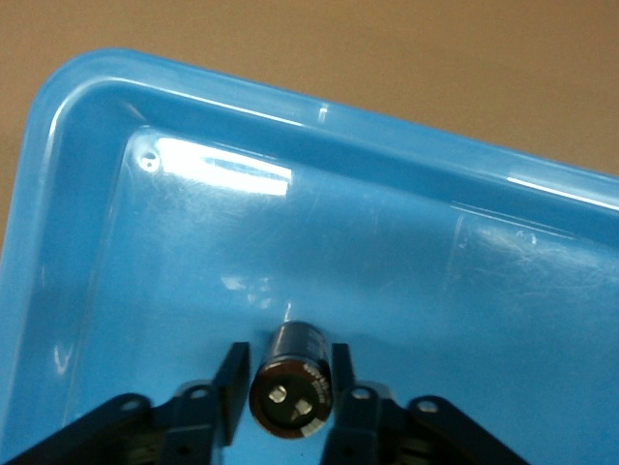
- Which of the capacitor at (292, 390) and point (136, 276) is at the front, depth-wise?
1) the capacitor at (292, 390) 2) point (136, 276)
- 1) the capacitor at (292, 390)
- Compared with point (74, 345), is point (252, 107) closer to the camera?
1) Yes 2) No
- 1) Yes
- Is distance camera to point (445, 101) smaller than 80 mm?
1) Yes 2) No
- 2) No
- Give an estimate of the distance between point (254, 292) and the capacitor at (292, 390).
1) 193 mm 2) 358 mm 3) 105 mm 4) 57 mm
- 4) 57 mm
